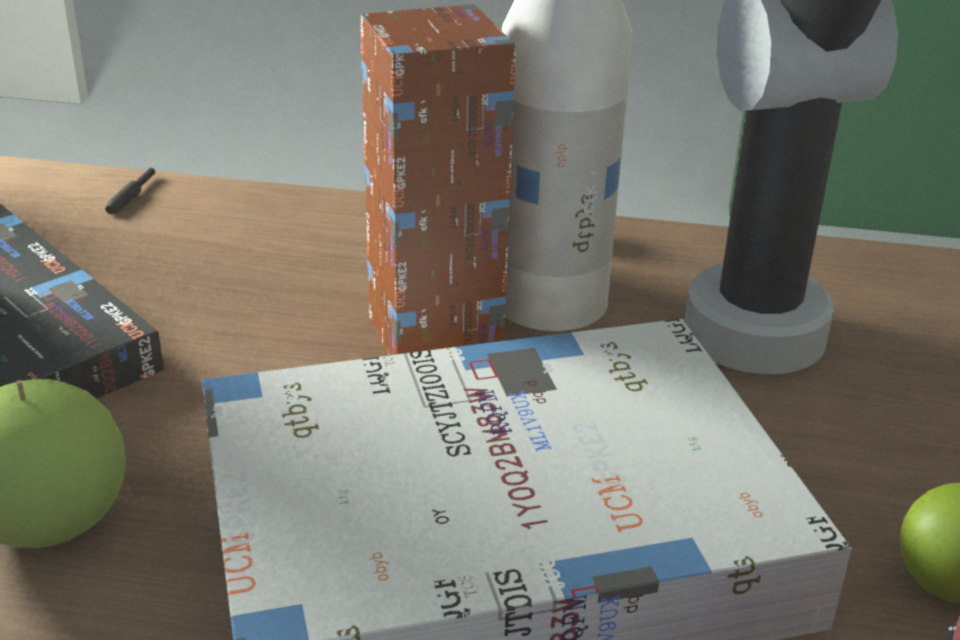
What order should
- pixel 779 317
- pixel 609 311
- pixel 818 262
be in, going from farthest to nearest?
pixel 818 262, pixel 609 311, pixel 779 317

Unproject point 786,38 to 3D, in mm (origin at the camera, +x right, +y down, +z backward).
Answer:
(160, -147, -639)

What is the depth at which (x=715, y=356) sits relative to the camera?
0.751 metres

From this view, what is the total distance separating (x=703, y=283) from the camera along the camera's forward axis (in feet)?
2.529

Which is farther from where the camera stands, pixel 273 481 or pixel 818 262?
pixel 818 262

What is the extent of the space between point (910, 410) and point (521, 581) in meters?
0.314

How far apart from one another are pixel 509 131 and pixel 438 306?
0.375 feet

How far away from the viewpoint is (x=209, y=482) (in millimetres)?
652

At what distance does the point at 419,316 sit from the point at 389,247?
0.046m

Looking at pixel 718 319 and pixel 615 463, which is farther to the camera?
pixel 718 319

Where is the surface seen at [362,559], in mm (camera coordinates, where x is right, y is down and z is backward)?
(-51, 104, -531)

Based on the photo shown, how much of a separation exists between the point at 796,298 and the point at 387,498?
1.013 feet

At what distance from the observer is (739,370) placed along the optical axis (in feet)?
2.448

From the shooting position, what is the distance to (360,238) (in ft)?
2.894

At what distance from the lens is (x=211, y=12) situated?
357.7 centimetres

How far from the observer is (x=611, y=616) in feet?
1.735

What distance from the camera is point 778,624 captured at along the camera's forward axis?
0.561 metres
